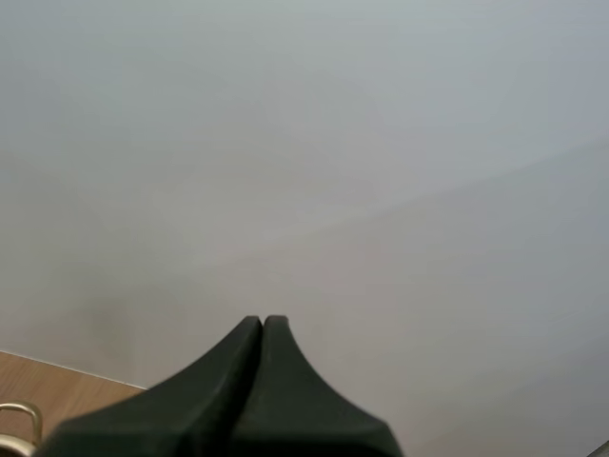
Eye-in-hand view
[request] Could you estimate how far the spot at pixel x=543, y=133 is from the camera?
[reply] approx. 266 millimeters
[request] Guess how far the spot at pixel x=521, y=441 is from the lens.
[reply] approx. 467 millimeters
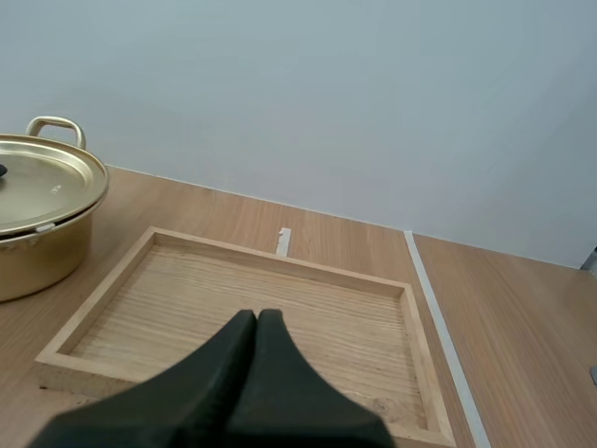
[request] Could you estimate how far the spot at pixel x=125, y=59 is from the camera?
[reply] approx. 422 millimeters
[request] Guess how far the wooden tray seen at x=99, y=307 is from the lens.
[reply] approx. 269 millimeters
